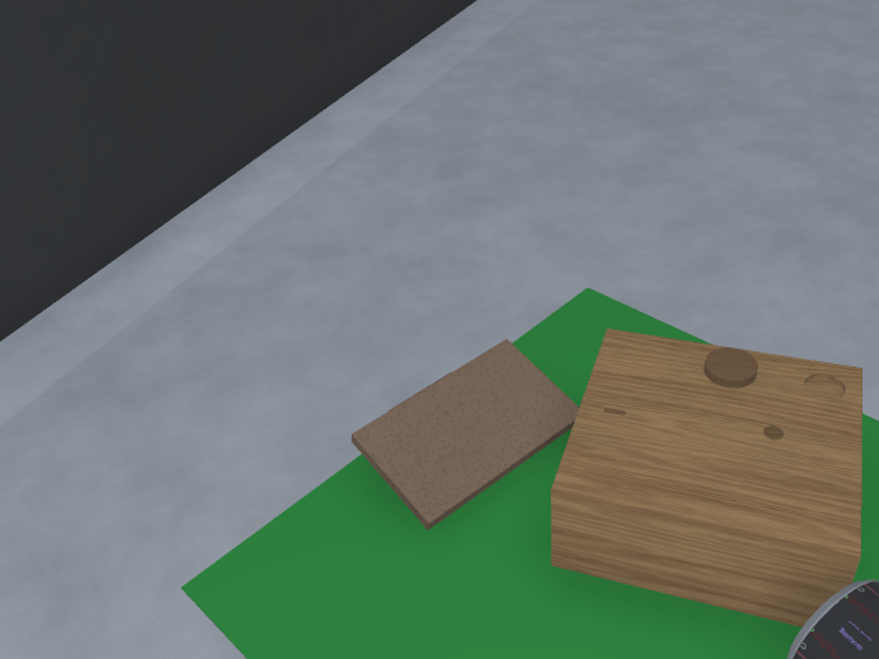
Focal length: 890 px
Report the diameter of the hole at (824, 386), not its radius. 1 in
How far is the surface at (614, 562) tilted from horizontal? 90°
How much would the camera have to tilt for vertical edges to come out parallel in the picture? 38°
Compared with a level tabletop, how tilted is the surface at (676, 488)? 0°
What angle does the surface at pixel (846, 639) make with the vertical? 57°
